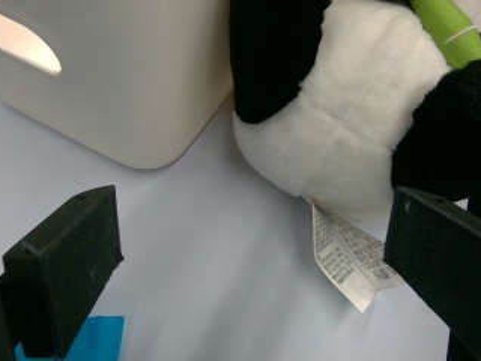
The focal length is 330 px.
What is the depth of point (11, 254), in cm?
6.3
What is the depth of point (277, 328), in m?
0.189
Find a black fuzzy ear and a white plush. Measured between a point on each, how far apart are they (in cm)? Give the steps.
Black fuzzy ear: pixel (471, 146), depth ≈ 12.5 cm
White plush: pixel (320, 146), depth ≈ 16.4 cm
Difference across the image ≈ 4.7 cm
Depth difference = 16.4 - 12.5 = 3.9 cm
Total distance = √(difference across the image² + depth difference²) = √(4.7² + 3.9²) = 6.1 cm
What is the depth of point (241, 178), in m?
0.236
